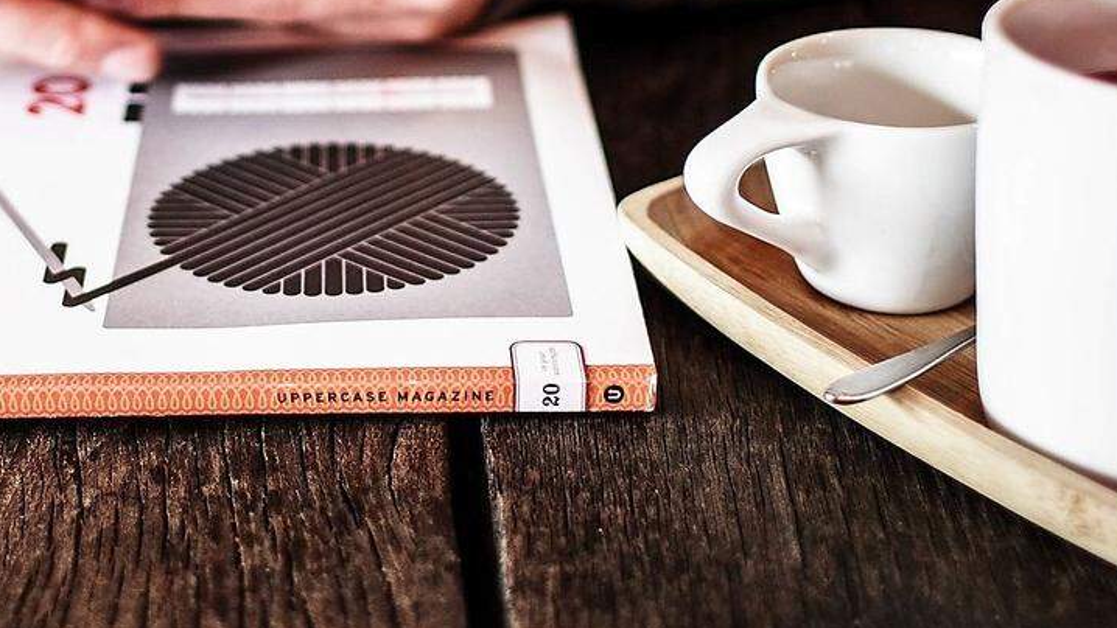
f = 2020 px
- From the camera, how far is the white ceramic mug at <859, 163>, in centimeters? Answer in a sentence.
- The white ceramic mug at <859, 163> sits 40.5 cm from the camera.
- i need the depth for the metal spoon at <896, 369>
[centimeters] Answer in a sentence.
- The range from the camera to the metal spoon at <896, 369> is 40.3 cm.
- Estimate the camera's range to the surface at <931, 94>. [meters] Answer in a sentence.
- Along the camera's viewing axis, the surface at <931, 94> is 0.436 m out.
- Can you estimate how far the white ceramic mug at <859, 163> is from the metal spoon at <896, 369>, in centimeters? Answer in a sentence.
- The real-world distance between the metal spoon at <896, 369> and the white ceramic mug at <859, 163> is approximately 4.2 cm.
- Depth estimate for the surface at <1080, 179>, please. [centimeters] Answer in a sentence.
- From where the picture was taken, the surface at <1080, 179> is about 35.2 cm away.
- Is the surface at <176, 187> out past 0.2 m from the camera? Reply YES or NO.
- YES.
